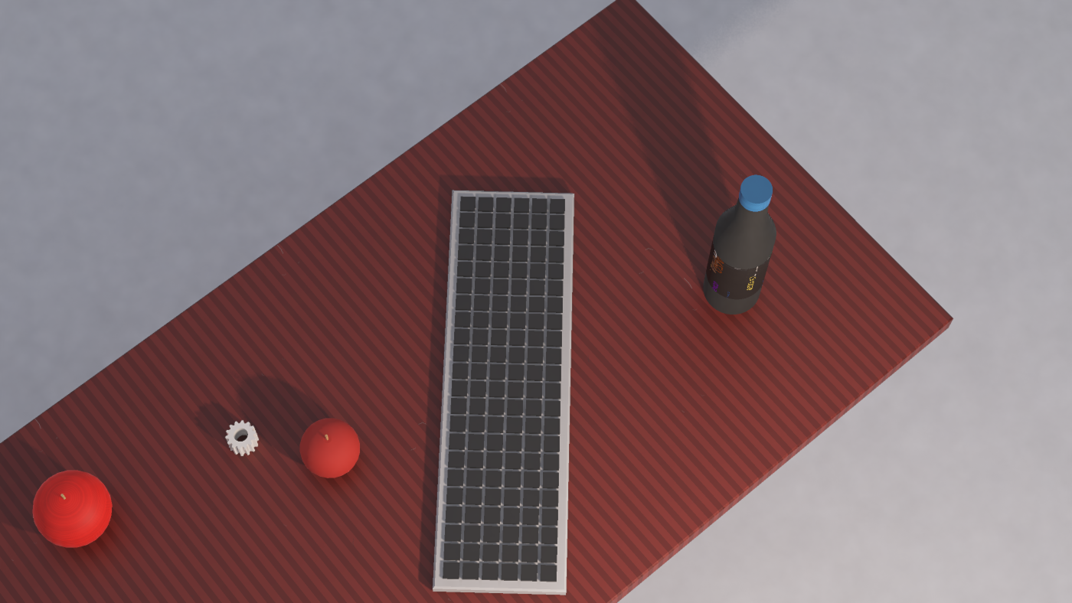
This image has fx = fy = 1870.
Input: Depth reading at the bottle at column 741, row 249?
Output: Roughly 1.81 m from the viewpoint.
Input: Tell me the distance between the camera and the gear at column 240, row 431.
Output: The gear at column 240, row 431 sits about 1.88 m away.
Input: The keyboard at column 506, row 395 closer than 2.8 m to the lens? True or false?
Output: true
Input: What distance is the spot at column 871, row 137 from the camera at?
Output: 2.71 m from the camera.
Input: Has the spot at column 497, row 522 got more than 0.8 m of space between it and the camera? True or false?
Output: true
